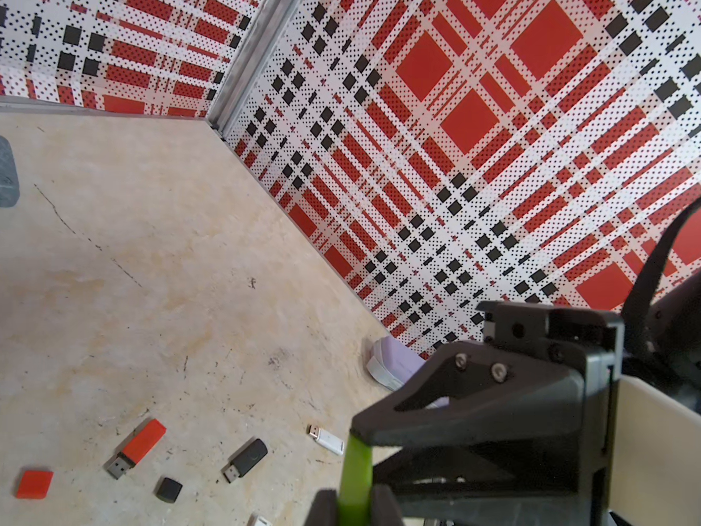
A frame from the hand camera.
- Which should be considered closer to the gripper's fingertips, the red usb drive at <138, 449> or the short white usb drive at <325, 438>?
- The red usb drive.
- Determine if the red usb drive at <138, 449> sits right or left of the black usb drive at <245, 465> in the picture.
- Left.
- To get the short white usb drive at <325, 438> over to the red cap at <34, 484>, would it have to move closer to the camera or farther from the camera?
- Closer.
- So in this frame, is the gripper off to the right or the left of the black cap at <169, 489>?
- Right.
